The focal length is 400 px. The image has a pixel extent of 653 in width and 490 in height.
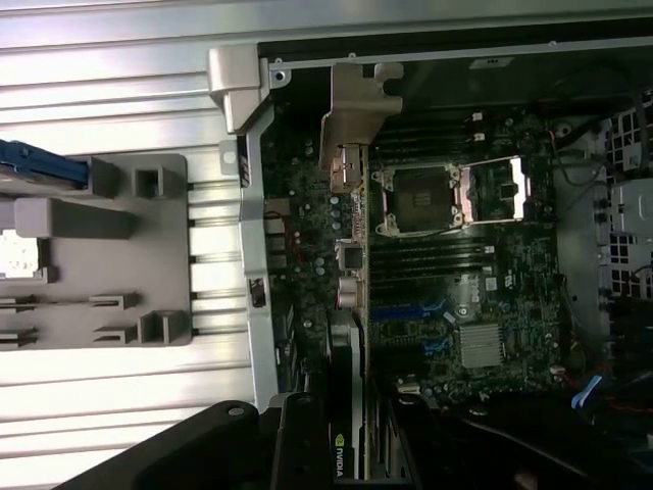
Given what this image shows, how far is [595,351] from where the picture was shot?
427mm

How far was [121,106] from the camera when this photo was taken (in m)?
0.438

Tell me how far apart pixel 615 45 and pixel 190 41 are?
1.294ft

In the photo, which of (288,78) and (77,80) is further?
(77,80)

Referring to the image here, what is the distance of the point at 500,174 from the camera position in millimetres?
424

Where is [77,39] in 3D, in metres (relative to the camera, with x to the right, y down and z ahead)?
(-0.273, -0.232, 0.437)

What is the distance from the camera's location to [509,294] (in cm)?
42.8

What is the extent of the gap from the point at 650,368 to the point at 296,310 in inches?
13.10

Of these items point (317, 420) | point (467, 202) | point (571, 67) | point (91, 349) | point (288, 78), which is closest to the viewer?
point (317, 420)

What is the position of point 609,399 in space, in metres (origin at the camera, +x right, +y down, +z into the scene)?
(0.264, 0.139, 0.369)

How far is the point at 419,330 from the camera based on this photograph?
0.427m

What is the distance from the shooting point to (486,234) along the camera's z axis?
426mm

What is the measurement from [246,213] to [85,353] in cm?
30.7

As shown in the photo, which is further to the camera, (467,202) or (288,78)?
(467,202)

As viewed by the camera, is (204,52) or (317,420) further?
(204,52)

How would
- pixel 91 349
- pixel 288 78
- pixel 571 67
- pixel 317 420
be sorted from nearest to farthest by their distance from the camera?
pixel 317 420 < pixel 288 78 < pixel 571 67 < pixel 91 349

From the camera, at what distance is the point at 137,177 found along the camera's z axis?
15.52 inches

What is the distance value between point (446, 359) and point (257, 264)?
25.8cm

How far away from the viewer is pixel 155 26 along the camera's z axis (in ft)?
1.432

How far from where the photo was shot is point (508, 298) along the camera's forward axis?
1.405ft

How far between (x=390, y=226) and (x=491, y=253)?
0.109 m

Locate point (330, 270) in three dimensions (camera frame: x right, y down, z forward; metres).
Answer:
(0.005, 0.021, 0.423)

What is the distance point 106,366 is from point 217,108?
0.312 m
